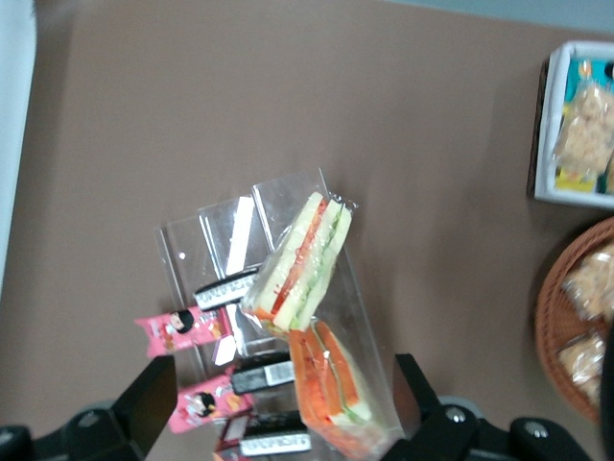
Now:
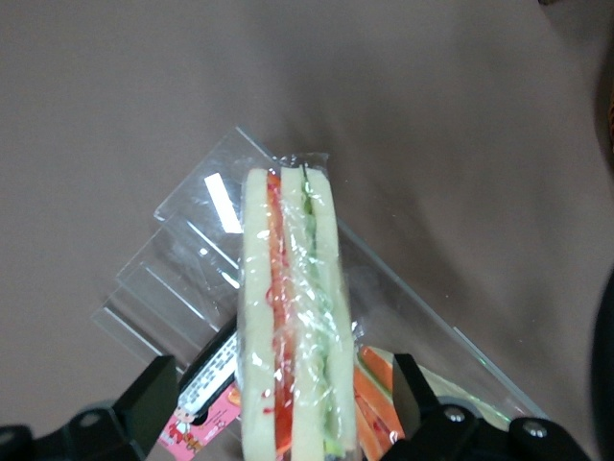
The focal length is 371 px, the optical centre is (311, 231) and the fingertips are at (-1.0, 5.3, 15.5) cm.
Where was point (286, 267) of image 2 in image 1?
[311, 244]
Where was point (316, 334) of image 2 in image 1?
[311, 277]
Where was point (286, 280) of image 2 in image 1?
[308, 249]
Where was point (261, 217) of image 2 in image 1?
[310, 215]
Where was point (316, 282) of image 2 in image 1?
[322, 258]
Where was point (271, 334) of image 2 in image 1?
[290, 266]
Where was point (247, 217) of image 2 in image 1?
[303, 211]
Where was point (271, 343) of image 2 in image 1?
[289, 270]
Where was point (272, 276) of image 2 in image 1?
[303, 244]
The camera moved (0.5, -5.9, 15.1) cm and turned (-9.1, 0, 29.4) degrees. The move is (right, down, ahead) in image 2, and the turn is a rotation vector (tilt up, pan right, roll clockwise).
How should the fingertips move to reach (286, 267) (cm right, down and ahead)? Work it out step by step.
Match in image 1: (311, 244)
Lens distortion: small
With the camera's turn undone = (311, 244) rotated by (9.1, 0, -29.4) degrees = (303, 186)
Disparity in y = 186 - 267 = -81 px
Pixels from centre = 186 - 231 = -45 px
Depth = (focal length × move down - pixels from centre × move ahead) / disparity = (371 × (-5.9) - (-45) × 15.1) / (-81) = (-2188.9 - (-679.5)) / (-81) = -1509.4 / (-81) = 18.6 cm
Right of the camera = (x - centre x) × depth / focal length = (286 - 311) × 18.6 / 371 = -1.3 cm
Down from the camera = (y - centre y) × depth / focal length = (267 - 231) × 18.6 / 371 = 1.8 cm
From the fingertips = (right, down, depth) - fingertips = (-1.3, 1.8, 18.6) - (-1.0, 5.3, 15.5) = (-0.3, -3.5, 3.1) cm
If I closed now, would that point be between the fingertips? no
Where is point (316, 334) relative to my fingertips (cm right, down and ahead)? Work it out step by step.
Match in image 1: (311, 277)
Lens distortion: small
With the camera's turn undone = (311, 277) rotated by (9.1, 0, -29.4) degrees = (319, 214)
Disparity in y = 214 - 334 = -120 px
Pixels from centre = 214 - 231 = -17 px
Depth = (focal length × move down - pixels from centre × move ahead) / disparity = (371 × (-5.9) - (-17) × 15.1) / (-120) = (-2188.9 - (-256.7)) / (-120) = -1932.2 / (-120) = 16.1 cm
Right of the camera = (x - centre x) × depth / focal length = (316 - 311) × 16.1 / 371 = 0.2 cm
Down from the camera = (y - centre y) × depth / focal length = (334 - 231) × 16.1 / 371 = 4.5 cm
From the fingertips = (right, down, depth) - fingertips = (0.2, 4.5, 16.1) - (-1.0, 5.3, 15.5) = (1.2, -0.8, 0.6) cm
If I closed now, would that point be between the fingertips? maybe
